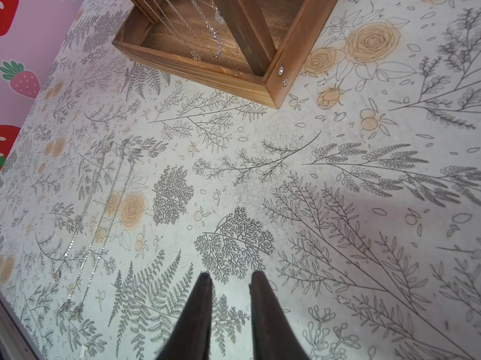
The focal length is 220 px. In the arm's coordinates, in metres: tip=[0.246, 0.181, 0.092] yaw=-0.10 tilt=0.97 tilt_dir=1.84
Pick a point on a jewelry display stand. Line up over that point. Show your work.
Jewelry display stand: at (249, 43)
Spot straight below the gripper: (282, 278)
Error right in the image ≈ 0.009 m (measured parallel to the ground, though from here the point appears left of the landing spot)
Error up in the image ≈ 0.150 m
Image right, in the arm's axes = (cos(yaw), sin(yaw)) = (cos(-0.10), sin(-0.10)) = (0.995, -0.100)
Image up, in the arm's axes = (-sin(yaw), cos(yaw)) = (0.100, 0.995)
Move = error right × image right + error up × image up = 0.009 × (0.995, -0.100) + 0.150 × (0.100, 0.995) = (0.024, 0.148) m
Target = tip + move = (0.246, 0.181) + (0.024, 0.148) = (0.270, 0.329) m
Distance to move = √(0.024² + 0.148²) = 0.150 m
Already lined up (within 0.02 m)? 0.150 ≥ 0.02, so no
